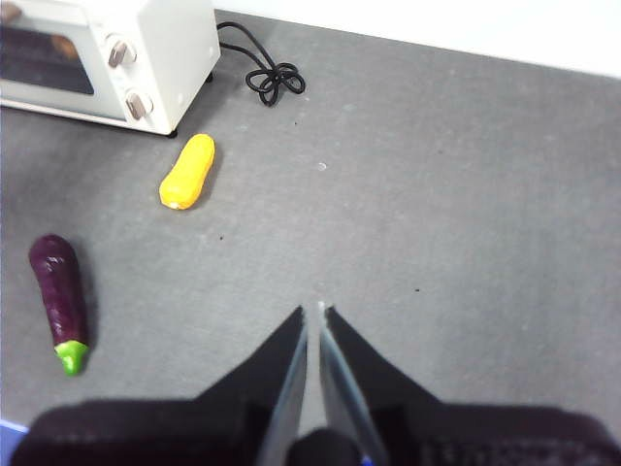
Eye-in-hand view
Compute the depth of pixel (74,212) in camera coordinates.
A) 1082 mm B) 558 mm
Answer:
B)
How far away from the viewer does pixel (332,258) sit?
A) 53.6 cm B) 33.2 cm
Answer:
A)
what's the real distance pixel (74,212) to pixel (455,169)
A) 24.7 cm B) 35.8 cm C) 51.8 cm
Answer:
C)
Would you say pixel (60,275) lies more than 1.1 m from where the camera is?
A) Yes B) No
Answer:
B)
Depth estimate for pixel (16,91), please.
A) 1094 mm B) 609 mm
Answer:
B)
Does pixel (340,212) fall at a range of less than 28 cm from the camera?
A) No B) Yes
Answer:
A)
